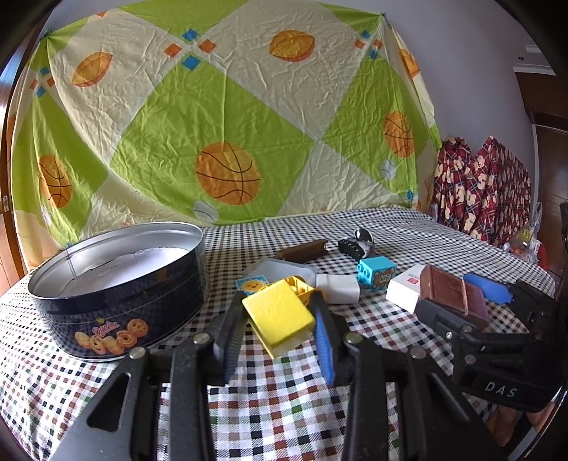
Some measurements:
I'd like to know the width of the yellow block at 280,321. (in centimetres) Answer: around 2.5 cm
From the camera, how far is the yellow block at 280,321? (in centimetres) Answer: around 9.2 cm
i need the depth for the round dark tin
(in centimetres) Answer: around 13.7 cm
